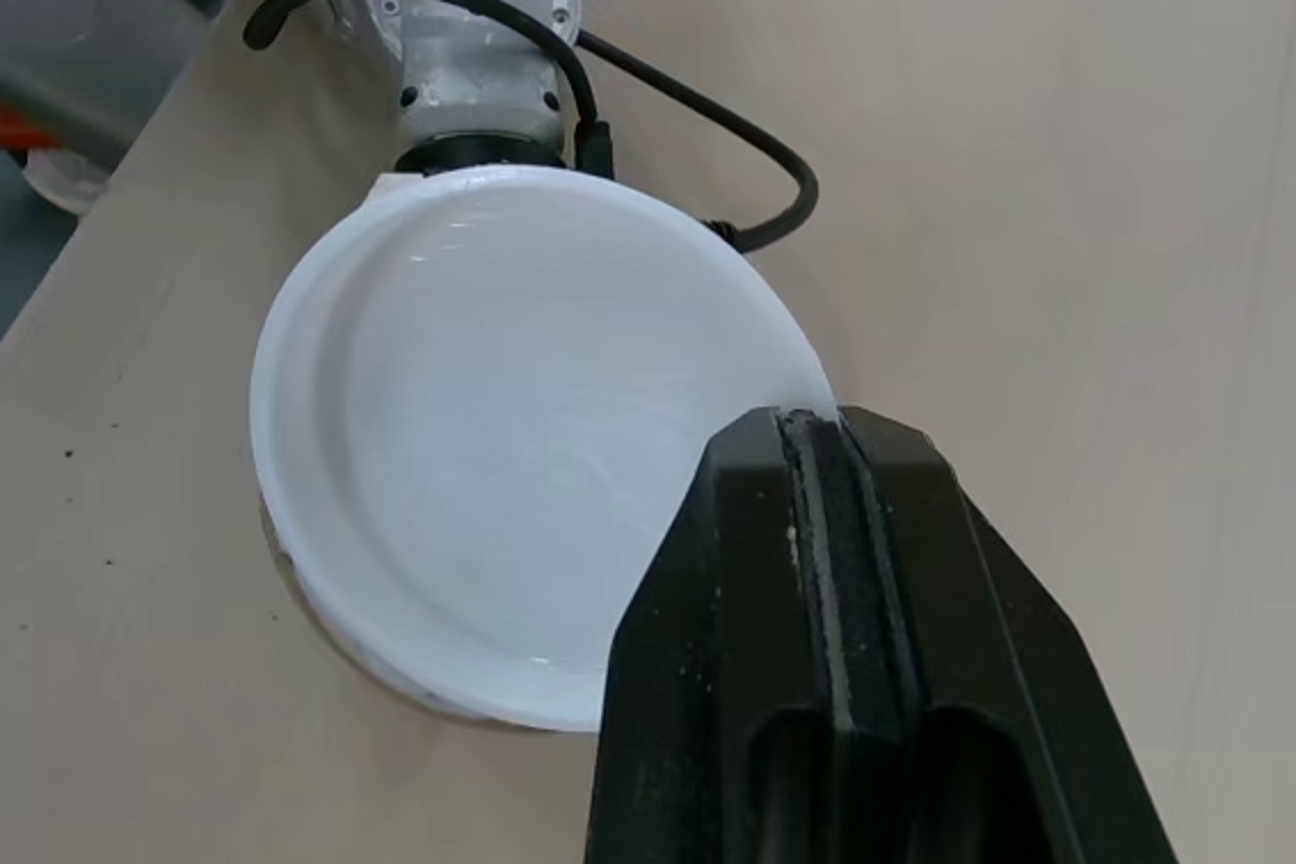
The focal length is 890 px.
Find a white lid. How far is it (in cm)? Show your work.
Pixel: (499, 366)
Endpoints: (344, 633), (666, 205)
Size in pixels = √((666 − 344)² + (633 − 205)²) = 536 px
Physical size ≈ 6.2 cm
Distance from the camera = focal length × physical size ÷ size in pixels = 890 × 6.2 ÷ 536 = 10.3 cm
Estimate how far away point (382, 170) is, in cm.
27.8
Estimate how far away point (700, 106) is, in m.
0.29
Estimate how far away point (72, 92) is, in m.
0.43
